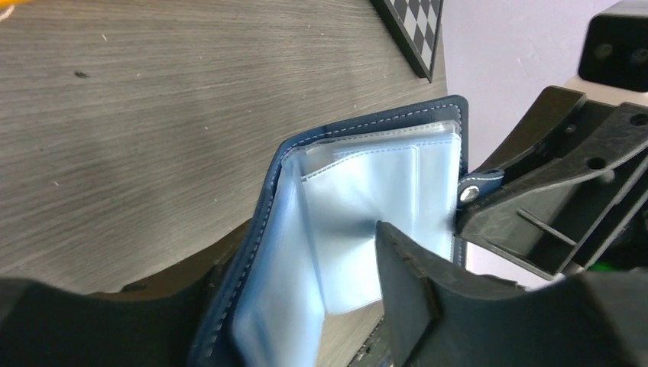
<question>L/R offset to the card holder near (358, 180) from the tips?</question>
<answer>right: 16 mm</answer>
<question>Work out how far the card holder near (358, 180) is from the camera's viewpoint.</question>
<answer>125 mm</answer>
